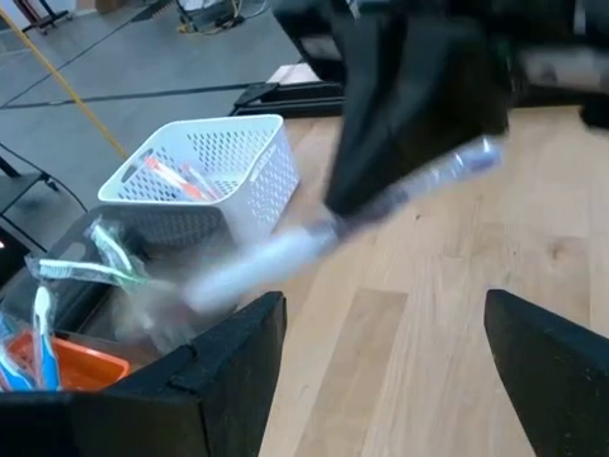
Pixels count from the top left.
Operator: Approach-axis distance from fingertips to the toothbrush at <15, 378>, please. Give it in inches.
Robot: 6.9 in
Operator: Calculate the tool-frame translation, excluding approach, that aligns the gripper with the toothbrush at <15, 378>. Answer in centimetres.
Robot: 28.1 cm left; 17.2 cm down
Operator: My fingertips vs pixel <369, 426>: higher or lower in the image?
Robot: higher
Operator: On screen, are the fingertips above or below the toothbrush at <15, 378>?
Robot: above
